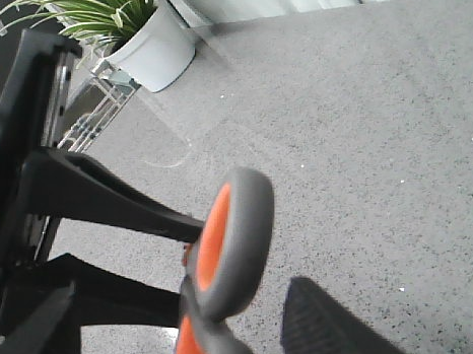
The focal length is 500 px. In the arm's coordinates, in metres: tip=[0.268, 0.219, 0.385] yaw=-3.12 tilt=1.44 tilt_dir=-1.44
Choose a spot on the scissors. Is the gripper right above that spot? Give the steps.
Scissors: at (224, 261)
Where the gripper would land: (205, 335)
Error right in the picture ~ 0.013 m
Error up in the picture ~ 0.008 m
Picture right, in the arm's axes = (cos(yaw), sin(yaw)) = (cos(-3.12), sin(-3.12)) = (-1.000, -0.022)
Picture up, in the arm's axes = (-sin(yaw), cos(yaw)) = (0.022, -1.000)
Move = error right * picture right + error up * picture up = 0.013 * (-1.000, -0.022) + 0.008 * (0.022, -1.000) = (-0.013, -0.008) m
Target = tip + move = (0.268, 0.219) + (-0.013, -0.008) = (0.255, 0.211) m
Distance to move = sqrt((-0.013)**2 + (-0.008)**2) = 0.015 m
Lined up (within 0.02 m)? 0.015 < 0.02, so yes
